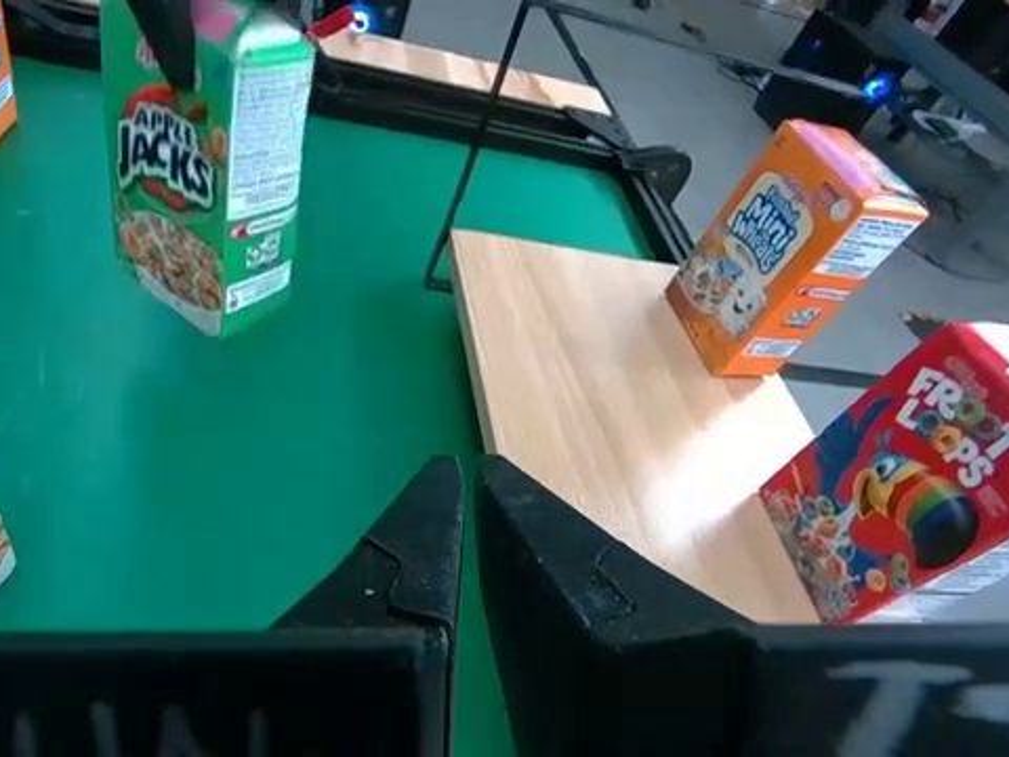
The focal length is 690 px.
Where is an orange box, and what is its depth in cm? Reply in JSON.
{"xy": [820, 213], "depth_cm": 32.2}
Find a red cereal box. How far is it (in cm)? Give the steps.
Pixel: (936, 490)
Edges: (890, 372), (992, 582)
Size in pixels = sqrt((992 - 890)**2 + (582 - 372)**2) = 233 px
Physical size ~ 8.6 cm
Distance from the camera = focal length * physical size / size in pixels = 690 * 8.6 / 233 = 25.5 cm
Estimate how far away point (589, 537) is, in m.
0.076
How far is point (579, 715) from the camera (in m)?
0.062
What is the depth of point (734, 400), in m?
0.379
